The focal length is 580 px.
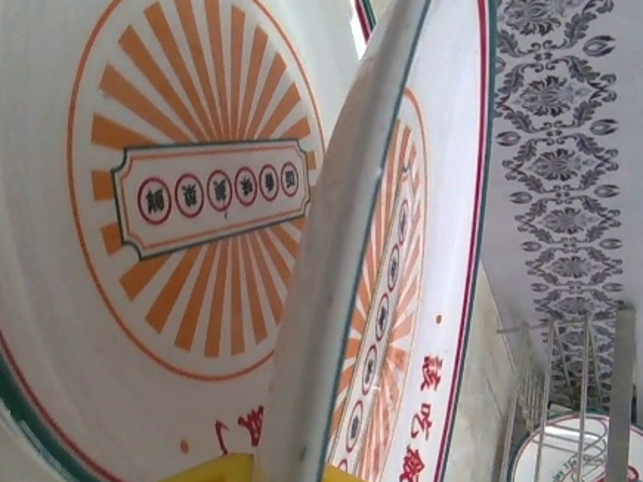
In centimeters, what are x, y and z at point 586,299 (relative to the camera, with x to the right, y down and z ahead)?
(22.8, 5.1, 52.3)

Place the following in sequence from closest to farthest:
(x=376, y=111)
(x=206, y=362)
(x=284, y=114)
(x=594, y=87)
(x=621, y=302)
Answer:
(x=376, y=111)
(x=206, y=362)
(x=284, y=114)
(x=594, y=87)
(x=621, y=302)

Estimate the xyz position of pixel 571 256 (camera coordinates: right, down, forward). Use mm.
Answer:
(199, 13, 484)

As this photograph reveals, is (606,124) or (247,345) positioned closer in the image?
(247,345)

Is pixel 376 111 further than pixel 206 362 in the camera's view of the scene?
No

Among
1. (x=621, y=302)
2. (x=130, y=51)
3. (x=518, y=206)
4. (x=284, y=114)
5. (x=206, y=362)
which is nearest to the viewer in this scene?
(x=130, y=51)

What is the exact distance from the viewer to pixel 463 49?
15.0cm

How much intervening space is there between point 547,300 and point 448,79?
0.436 m

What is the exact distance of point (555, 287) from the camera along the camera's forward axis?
0.523m

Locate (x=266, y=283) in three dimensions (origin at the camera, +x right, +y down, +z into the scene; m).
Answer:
(-0.019, 0.015, 0.198)

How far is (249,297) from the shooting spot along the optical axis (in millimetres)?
190

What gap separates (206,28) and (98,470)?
0.127 m

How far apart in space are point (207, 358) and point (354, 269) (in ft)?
0.394

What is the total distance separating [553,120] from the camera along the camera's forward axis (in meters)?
0.383

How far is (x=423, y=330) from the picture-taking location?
190mm

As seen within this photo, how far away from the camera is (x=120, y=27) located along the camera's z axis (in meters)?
0.145

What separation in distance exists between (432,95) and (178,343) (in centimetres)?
9.4

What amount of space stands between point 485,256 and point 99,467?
42.9 centimetres

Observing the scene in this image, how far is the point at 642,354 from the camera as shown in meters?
0.570

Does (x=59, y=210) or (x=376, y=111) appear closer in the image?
(x=376, y=111)

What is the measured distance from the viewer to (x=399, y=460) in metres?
0.183

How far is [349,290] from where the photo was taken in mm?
62

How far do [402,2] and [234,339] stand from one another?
0.127 m
